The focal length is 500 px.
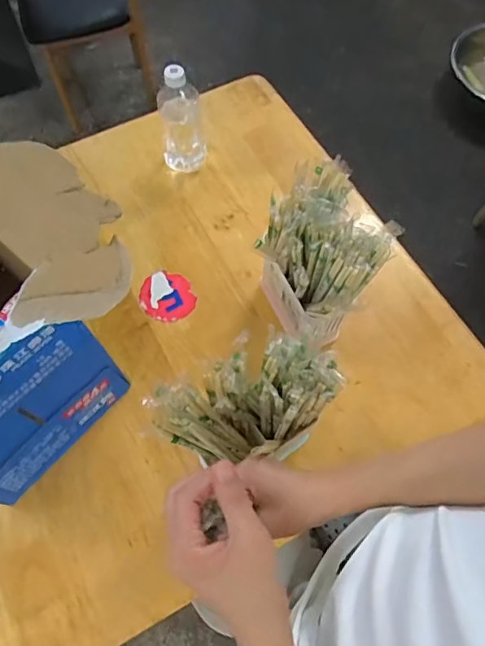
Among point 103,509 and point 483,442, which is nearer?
point 483,442

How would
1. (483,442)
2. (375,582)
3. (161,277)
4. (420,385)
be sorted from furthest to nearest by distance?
(161,277)
(420,385)
(483,442)
(375,582)

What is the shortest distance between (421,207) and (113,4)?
1.309 metres

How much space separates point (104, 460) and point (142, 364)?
5.63 inches

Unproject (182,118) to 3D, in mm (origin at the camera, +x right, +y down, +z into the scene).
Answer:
(-99, -339, 820)

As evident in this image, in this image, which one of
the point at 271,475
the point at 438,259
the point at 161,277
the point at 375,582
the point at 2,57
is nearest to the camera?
the point at 375,582

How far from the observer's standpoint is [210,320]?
765 millimetres

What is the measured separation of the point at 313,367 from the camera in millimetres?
491

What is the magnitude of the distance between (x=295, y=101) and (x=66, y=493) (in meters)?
1.802

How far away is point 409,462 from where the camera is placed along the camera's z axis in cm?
43.0

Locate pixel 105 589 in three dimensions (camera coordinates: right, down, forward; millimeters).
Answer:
(-169, 329, 612)

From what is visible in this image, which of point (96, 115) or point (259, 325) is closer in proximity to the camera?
point (259, 325)

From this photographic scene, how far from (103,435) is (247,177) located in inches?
19.54

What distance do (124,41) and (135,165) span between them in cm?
140.1

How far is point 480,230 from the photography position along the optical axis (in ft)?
5.384

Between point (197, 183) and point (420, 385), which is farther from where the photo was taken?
point (197, 183)

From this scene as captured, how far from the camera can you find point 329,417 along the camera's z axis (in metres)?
0.698

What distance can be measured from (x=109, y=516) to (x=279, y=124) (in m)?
0.717

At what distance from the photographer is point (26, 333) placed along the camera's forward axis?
17.60 inches

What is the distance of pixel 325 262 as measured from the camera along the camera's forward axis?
0.591m

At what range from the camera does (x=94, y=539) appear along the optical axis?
629 millimetres

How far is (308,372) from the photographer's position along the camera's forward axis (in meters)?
0.497

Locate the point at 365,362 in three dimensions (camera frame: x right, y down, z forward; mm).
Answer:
(183, 58, 734)
